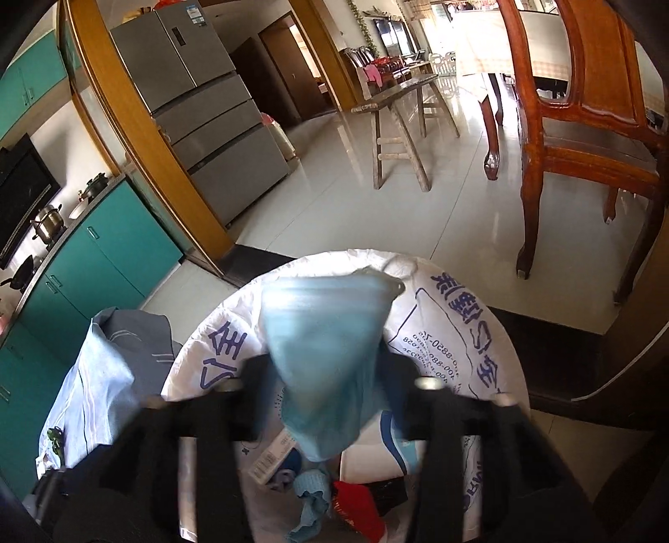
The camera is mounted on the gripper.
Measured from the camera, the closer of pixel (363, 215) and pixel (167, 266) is pixel (363, 215).
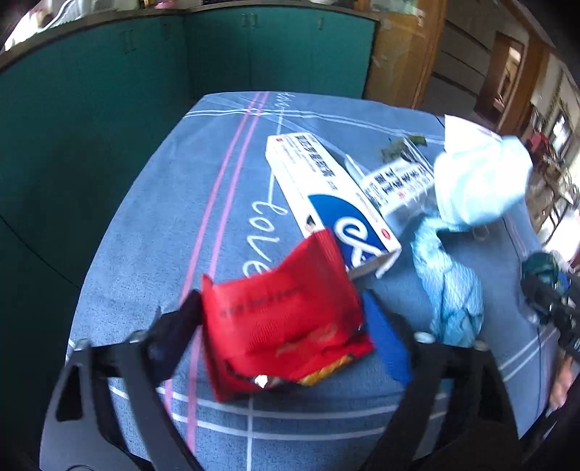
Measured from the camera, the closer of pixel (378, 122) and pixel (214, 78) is pixel (378, 122).
